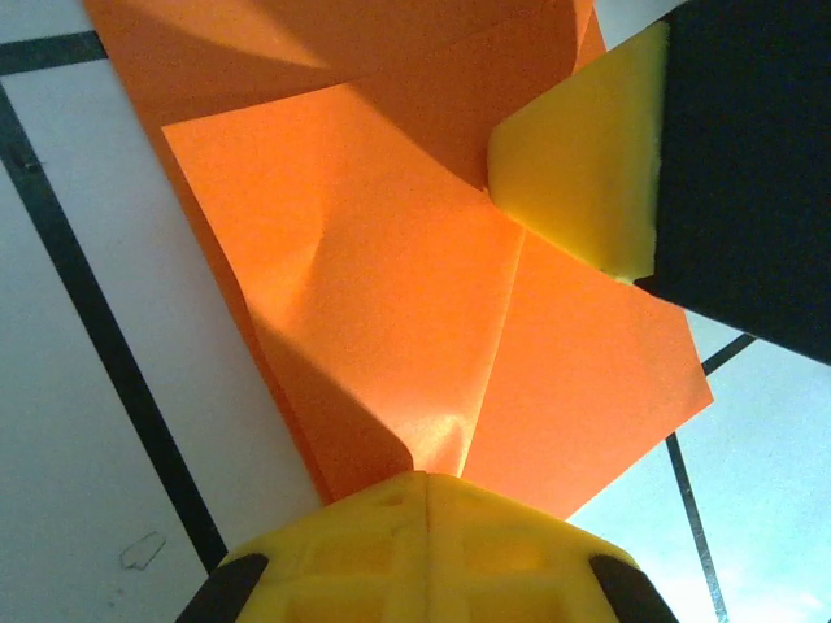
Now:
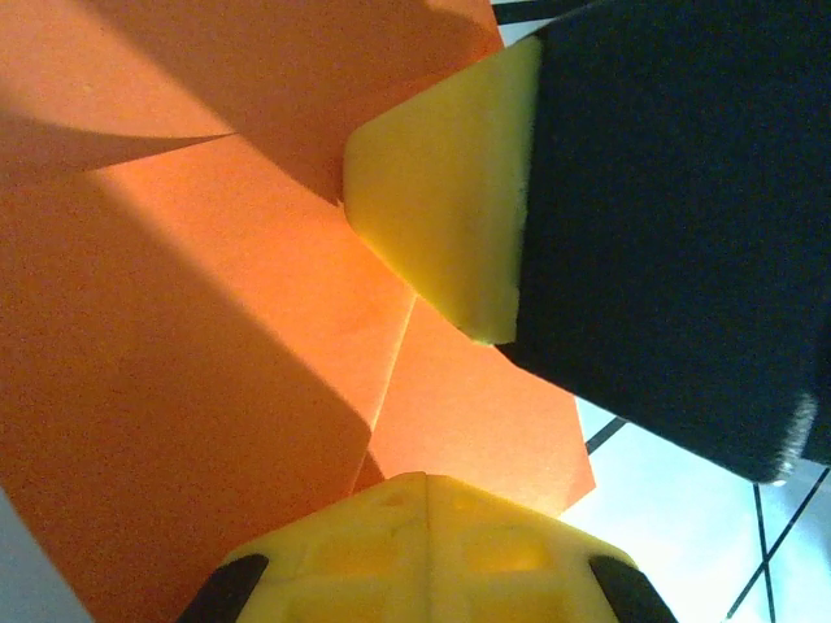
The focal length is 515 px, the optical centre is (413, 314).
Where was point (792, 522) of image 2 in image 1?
out of view
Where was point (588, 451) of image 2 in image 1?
[705, 371]
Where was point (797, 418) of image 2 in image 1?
out of view
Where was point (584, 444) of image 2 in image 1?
[701, 366]
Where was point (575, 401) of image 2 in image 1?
[690, 321]
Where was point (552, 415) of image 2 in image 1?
[668, 332]
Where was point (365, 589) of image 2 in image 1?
on the gripper
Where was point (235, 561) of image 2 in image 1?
on the gripper
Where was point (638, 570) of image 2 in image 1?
on the gripper
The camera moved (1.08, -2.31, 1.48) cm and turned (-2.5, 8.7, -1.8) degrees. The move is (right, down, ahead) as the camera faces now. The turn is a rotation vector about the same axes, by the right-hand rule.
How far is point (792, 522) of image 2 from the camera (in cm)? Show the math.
In image 1: out of view, so can't triangulate
Depth ≈ 20.9 cm
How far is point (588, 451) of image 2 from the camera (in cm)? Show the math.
In image 1: (705, 371)
Lens distortion: small
Corrected for the turn = (705, 371) rotated by (2.5, -8.7, 1.8) degrees = (607, 352)
Disparity in y = 352 − 451 = -99 px
Pixels from centre = 352 − 314 = 38 px
Depth = (focal length × move down − pixels from centre × move ahead) / disparity = (515 × (-2.31) − 38 × 1.48) / (-99) = (-1189.65 − 56.24) / (-99) = -1245.89 / (-99) = 12.6 cm
